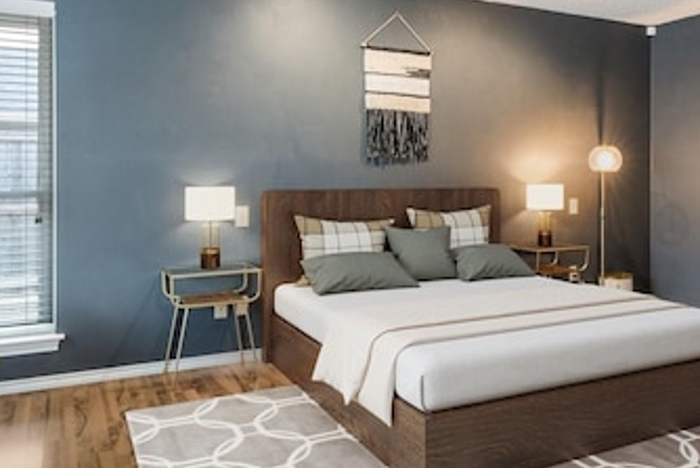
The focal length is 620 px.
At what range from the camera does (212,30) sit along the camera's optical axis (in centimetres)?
398

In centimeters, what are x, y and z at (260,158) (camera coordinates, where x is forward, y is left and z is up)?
(423, 61, 52)

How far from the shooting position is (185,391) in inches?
147

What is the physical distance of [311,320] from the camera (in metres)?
3.54

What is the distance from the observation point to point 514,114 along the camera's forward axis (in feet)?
16.9

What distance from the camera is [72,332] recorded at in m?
3.80

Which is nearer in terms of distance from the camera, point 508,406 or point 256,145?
point 508,406

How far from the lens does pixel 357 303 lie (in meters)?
3.48

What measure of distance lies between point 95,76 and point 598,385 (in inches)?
127

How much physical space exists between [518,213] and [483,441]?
9.87ft

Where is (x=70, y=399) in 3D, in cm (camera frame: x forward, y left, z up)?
(359, 155, -91)

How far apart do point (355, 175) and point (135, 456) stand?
2.40 meters

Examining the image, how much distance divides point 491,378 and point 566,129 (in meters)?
3.47

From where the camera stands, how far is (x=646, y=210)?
232 inches

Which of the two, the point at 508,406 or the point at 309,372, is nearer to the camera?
the point at 508,406

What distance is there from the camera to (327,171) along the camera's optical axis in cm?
446

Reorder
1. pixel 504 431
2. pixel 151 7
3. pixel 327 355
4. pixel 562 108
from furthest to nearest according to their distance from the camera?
1. pixel 562 108
2. pixel 151 7
3. pixel 327 355
4. pixel 504 431

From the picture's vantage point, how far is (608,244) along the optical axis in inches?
225

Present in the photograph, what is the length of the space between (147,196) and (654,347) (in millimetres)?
2959

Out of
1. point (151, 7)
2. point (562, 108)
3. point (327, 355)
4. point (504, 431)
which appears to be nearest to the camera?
point (504, 431)

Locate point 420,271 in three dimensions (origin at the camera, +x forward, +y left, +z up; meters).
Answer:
(4.10, -0.46, -0.23)

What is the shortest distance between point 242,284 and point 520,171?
8.36 feet

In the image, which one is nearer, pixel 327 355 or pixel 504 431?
pixel 504 431
